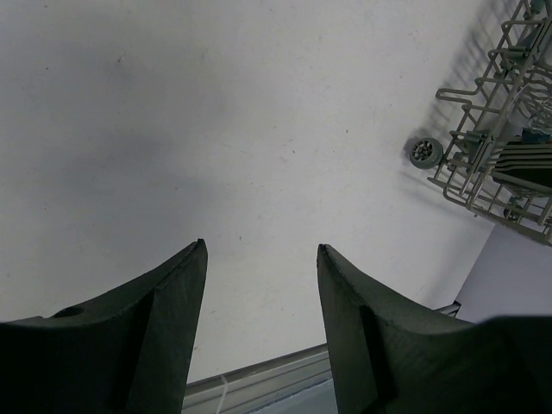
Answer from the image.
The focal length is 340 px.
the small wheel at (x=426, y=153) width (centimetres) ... 3
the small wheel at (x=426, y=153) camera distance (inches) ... 15
